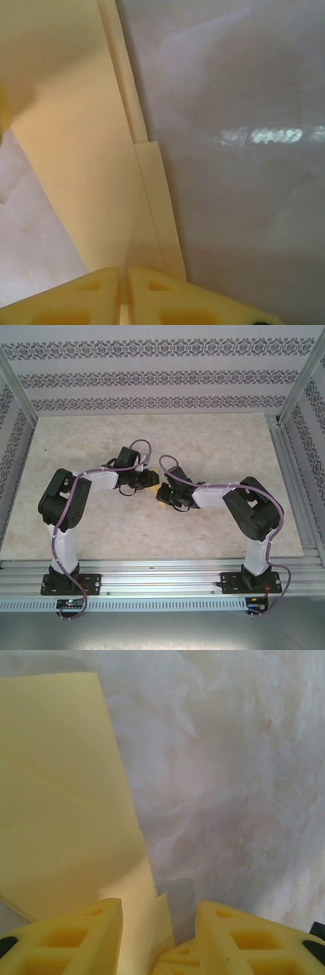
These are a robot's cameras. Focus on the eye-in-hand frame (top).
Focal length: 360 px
- claw alignment to the paper plane at pixel (x=73, y=153) (cm; positive means right and down): -1, -3
- tool tip to the paper plane at pixel (x=73, y=153) along axis (cm): 2
